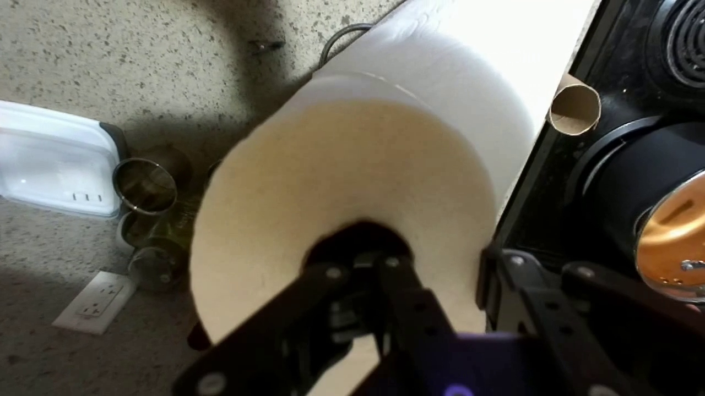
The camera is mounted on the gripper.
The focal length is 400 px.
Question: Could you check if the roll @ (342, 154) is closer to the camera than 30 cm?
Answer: yes

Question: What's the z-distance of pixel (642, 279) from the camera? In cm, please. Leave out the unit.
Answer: 56.6

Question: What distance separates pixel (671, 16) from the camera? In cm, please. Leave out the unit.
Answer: 52.5

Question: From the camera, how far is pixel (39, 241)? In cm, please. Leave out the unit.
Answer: 67.9

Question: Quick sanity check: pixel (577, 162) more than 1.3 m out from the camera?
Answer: no

